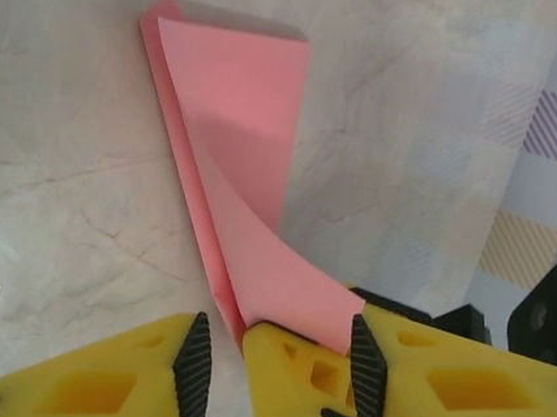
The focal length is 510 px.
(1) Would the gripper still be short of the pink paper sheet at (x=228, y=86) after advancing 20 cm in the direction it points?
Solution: No.
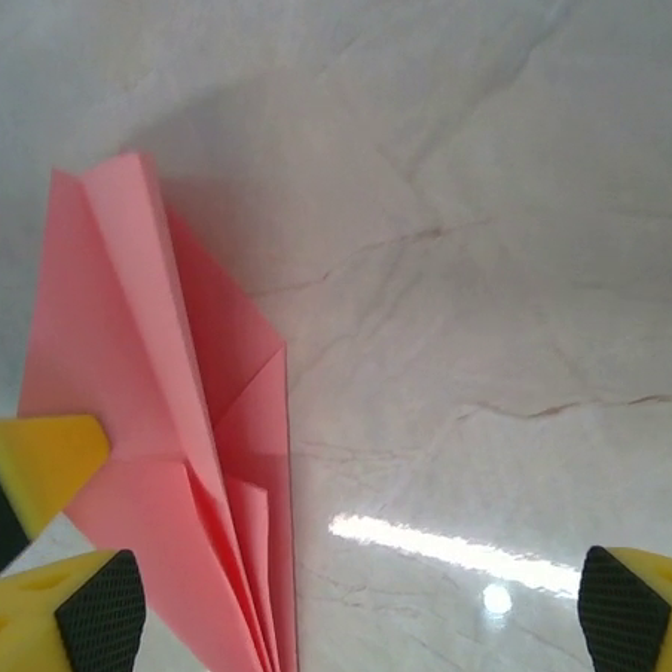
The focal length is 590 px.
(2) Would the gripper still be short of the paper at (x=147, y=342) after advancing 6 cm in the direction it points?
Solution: Yes.
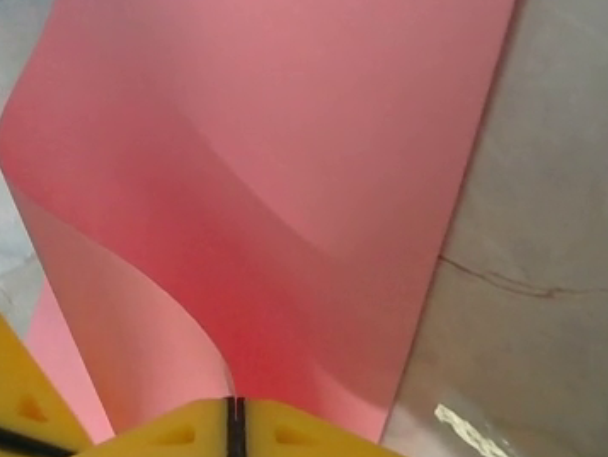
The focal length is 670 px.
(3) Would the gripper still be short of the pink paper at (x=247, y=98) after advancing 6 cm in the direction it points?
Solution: No.
